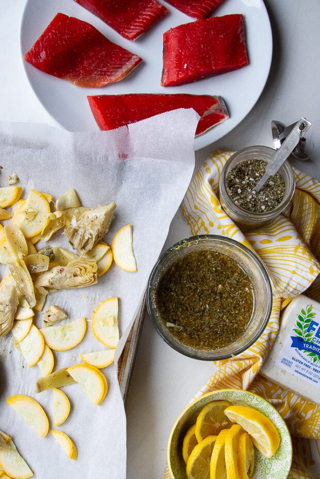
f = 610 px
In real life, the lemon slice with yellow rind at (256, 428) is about six centimetres long.
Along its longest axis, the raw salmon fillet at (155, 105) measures fourteen centimetres.
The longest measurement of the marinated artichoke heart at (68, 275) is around six centimetres.
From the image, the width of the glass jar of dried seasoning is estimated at seven centimetres.
